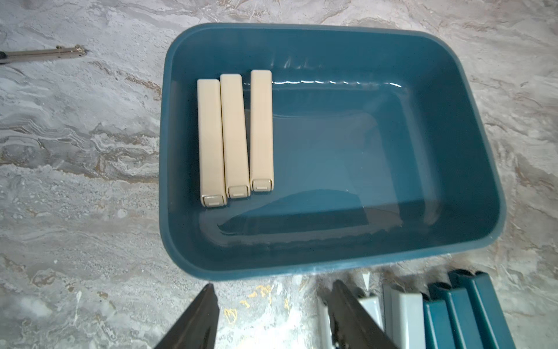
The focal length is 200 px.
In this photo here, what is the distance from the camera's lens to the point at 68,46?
26.1 cm

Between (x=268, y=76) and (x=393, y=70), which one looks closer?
(x=268, y=76)

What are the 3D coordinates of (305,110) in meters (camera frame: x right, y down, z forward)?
(0.042, -0.087, 0.271)

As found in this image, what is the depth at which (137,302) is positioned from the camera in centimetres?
20.9

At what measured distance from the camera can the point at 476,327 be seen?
0.699 ft

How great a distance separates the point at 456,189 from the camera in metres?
0.240

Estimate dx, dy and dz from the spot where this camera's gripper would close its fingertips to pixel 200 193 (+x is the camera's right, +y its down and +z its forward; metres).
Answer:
(-0.079, -0.034, 0.114)

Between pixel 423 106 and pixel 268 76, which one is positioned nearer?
pixel 268 76

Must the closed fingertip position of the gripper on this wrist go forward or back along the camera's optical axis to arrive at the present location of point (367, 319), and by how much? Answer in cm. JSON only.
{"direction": "back", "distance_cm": 2.7}

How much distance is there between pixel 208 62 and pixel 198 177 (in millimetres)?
127

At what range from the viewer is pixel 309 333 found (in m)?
0.221

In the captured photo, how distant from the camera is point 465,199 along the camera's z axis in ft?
0.759

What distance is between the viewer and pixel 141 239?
22.2cm

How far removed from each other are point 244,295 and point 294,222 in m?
0.096

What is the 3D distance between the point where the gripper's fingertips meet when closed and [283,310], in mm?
158

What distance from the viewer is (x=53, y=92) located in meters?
0.247

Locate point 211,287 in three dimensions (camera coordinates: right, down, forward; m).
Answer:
(-0.029, 0.047, 0.089)

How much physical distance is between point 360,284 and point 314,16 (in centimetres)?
37.8

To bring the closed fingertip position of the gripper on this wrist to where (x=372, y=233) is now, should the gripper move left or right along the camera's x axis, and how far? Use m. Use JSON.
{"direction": "right", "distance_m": 0.123}

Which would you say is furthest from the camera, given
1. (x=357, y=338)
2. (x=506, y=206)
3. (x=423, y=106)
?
(x=423, y=106)

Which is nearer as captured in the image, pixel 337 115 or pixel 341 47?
pixel 341 47

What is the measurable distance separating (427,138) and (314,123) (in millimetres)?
156

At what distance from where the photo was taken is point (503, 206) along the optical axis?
20.0 centimetres

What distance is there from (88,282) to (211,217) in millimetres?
140

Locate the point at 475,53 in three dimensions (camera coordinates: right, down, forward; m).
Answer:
(0.351, -0.202, 0.340)

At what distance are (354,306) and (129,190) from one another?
0.850ft

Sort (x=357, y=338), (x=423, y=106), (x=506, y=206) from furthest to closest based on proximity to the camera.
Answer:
(x=423, y=106) > (x=506, y=206) > (x=357, y=338)
